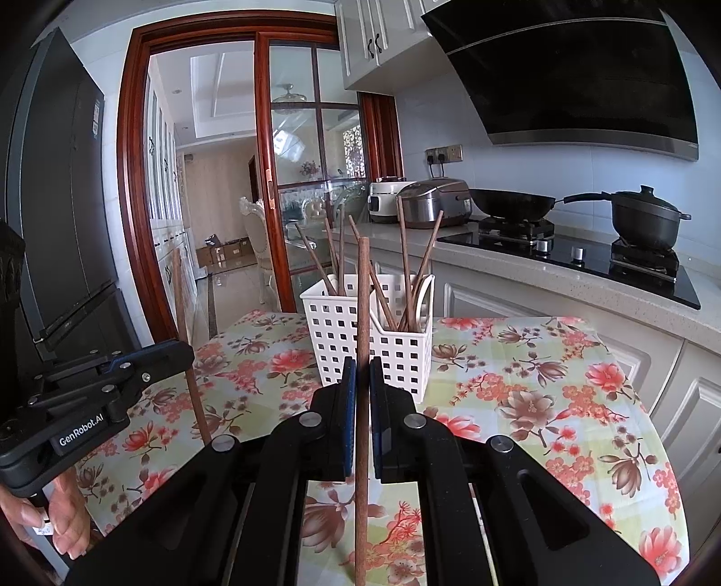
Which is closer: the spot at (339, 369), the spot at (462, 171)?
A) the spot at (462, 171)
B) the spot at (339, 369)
B)
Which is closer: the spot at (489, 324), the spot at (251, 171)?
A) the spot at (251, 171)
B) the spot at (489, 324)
B)
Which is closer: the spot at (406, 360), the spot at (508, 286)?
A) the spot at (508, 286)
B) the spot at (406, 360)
B)
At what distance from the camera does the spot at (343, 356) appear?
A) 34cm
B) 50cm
A)
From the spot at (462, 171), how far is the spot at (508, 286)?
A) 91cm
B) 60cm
A)
